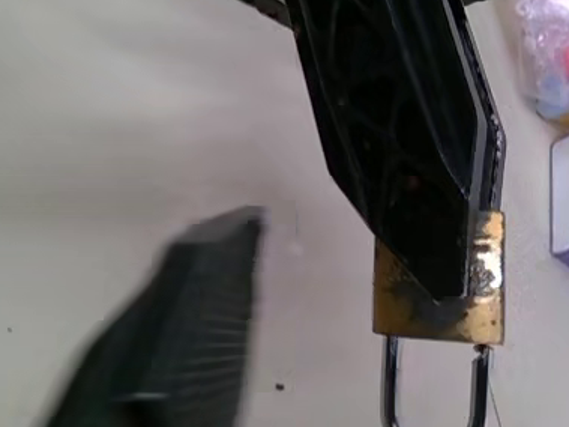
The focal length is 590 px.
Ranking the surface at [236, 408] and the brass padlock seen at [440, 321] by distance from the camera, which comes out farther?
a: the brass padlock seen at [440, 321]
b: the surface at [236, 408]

a

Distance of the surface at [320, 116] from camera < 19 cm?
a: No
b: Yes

b

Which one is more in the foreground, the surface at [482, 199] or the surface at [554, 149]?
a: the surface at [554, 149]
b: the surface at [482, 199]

b

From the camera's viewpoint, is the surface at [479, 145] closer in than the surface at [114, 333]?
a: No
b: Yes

a

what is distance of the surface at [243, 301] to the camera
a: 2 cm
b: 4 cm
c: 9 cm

c

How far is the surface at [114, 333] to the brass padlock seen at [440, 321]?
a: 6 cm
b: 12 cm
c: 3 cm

a

